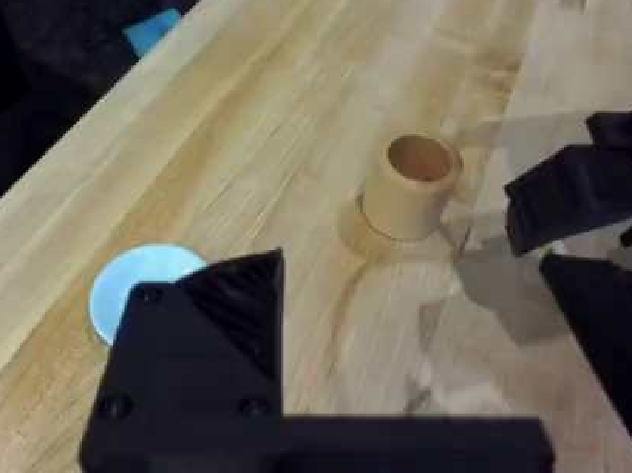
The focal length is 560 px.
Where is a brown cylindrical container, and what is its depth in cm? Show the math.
Pixel: (417, 167)
Endpoints: (389, 237), (429, 137)
Size in pixels = √((429 − 389)² + (237 − 137)²) = 108 px
True size ≈ 7.6 cm
Distance = focal length × true size / size in pixels = 560 × 7.6 / 108 = 39.4 cm
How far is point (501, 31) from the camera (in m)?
0.57
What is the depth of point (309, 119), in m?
0.48
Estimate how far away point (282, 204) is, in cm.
42.2
